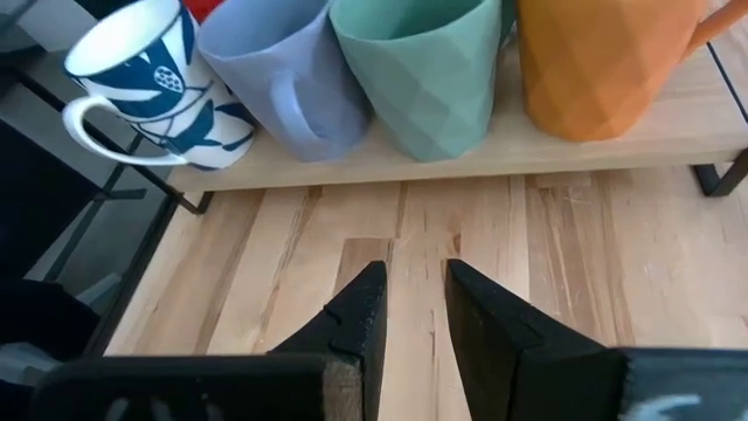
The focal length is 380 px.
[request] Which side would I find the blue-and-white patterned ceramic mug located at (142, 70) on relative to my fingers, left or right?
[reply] Left.
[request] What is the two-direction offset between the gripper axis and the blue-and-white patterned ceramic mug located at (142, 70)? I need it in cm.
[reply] Left by 15.2 centimeters, up by 5.5 centimeters.
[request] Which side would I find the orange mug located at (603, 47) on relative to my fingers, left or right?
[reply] Right.
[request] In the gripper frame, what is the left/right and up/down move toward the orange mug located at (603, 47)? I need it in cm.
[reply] Right by 9.0 centimeters, up by 6.5 centimeters.
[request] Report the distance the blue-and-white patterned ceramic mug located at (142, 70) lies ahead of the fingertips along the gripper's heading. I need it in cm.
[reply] 14.0 centimeters.
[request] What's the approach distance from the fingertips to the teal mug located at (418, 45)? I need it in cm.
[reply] 9.3 centimeters.
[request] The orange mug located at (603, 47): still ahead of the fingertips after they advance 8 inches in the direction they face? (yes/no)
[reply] No.
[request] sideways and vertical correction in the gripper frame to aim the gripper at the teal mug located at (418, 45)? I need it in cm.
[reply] Right by 0.6 centimeters, up by 6.6 centimeters.
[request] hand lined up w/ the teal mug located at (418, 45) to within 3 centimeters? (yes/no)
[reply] No.
